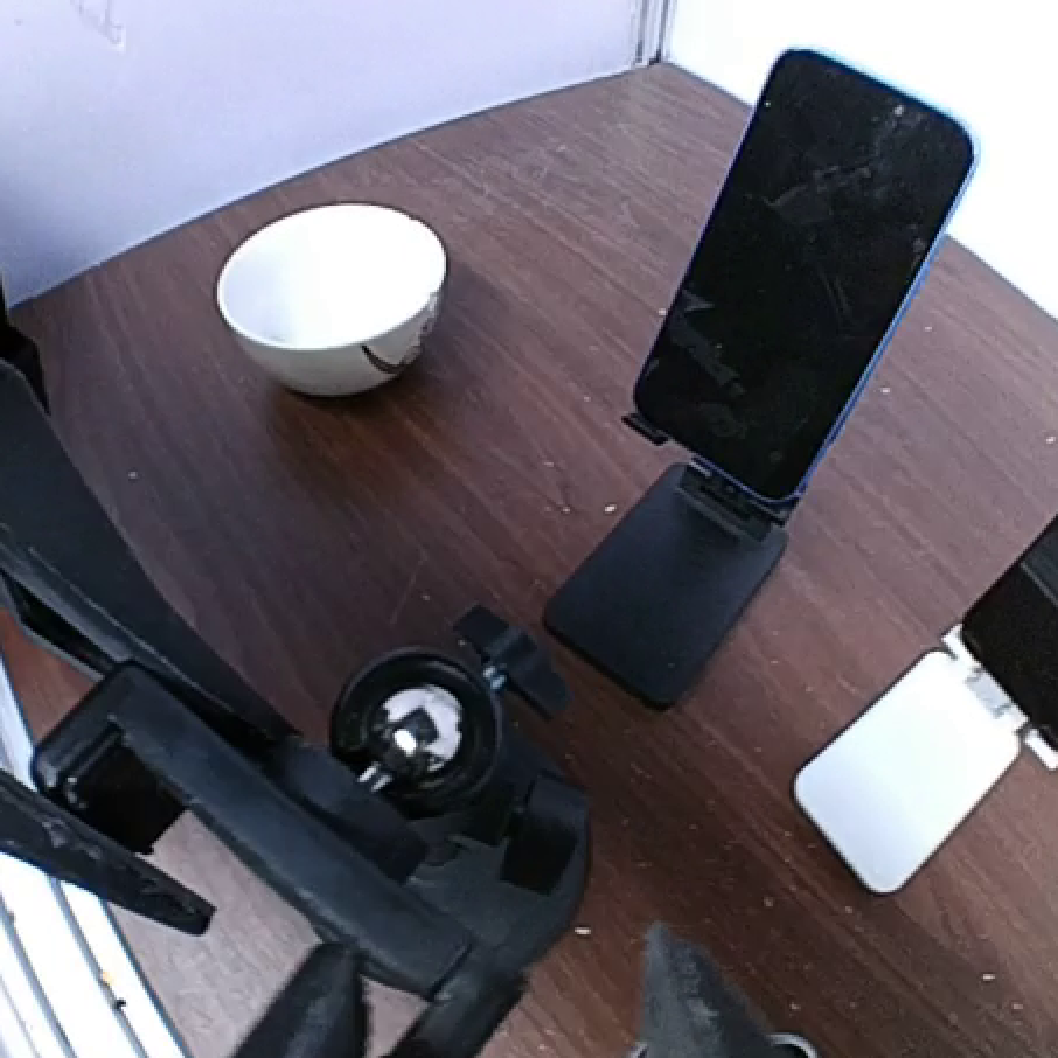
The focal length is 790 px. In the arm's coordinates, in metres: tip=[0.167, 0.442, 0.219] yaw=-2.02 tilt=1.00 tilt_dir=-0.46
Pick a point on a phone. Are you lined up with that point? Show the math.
Phone: at (846, 176)
Where the gripper would land, going straight down: (505, 979)
Error right in the image ~ 0.109 m
Error up in the image ~ 0.205 m
Image right, in the arm's axes = (cos(yaw), sin(yaw)) = (cos(-2.02), sin(-2.02)) = (-0.434, -0.901)
Image up, in the arm's axes = (-sin(yaw), cos(yaw)) = (0.901, -0.434)
Move = error right * image right + error up * image up = 0.109 * (-0.434, -0.901) + 0.205 * (0.901, -0.434) = (0.137, -0.187) m
New position = tip + move = (0.167, 0.442) + (0.137, -0.187) = (0.304, 0.255) m
Length of the move = sqrt(0.137**2 + (-0.187)**2) = 0.232 m
Lined up (within 0.02 m)? 0.232 >= 0.02, so no
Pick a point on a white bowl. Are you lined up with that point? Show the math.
White bowl: at (328, 297)
Where the gripper would land, going straight down: (505, 979)
Error right in the image ~ -0.092 m
Error up in the image ~ 0.351 m
Image right, in the arm's axes = (cos(yaw), sin(yaw)) = (cos(-2.02), sin(-2.02)) = (-0.434, -0.901)
Image up, in the arm's axes = (-sin(yaw), cos(yaw)) = (0.901, -0.434)
Move = error right * image right + error up * image up = -0.092 * (-0.434, -0.901) + 0.351 * (0.901, -0.434) = (0.356, -0.069) m
New position = tip + move = (0.167, 0.442) + (0.356, -0.069) = (0.523, 0.373) m
Length of the move = sqrt(0.356**2 + (-0.069)**2) = 0.363 m
Lined up (within 0.02 m)? 0.363 >= 0.02, so no
